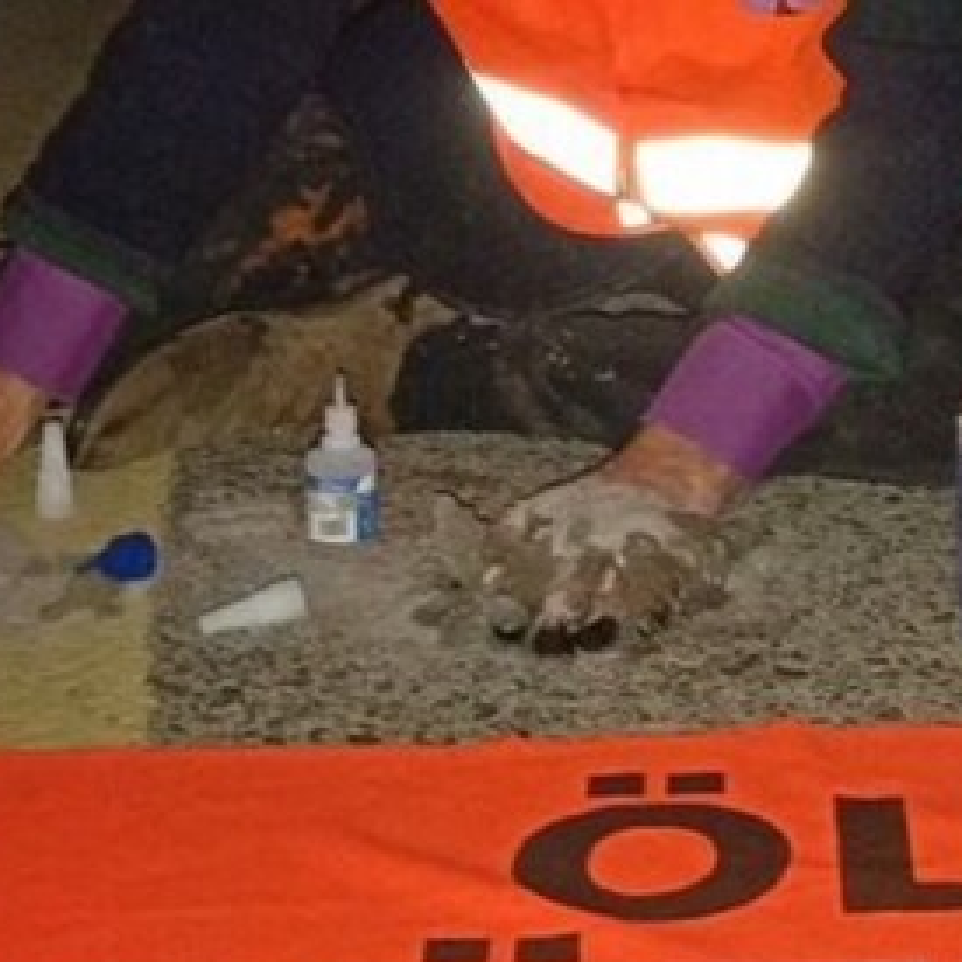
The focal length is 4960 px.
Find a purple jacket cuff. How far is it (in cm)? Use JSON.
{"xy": [746, 393], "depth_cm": 270.2}
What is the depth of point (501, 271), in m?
2.907
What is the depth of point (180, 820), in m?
2.486
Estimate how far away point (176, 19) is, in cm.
277.1
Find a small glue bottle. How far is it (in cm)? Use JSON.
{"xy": [341, 477], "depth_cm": 283.1}
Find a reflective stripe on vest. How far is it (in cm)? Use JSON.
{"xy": [655, 169], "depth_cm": 278.6}
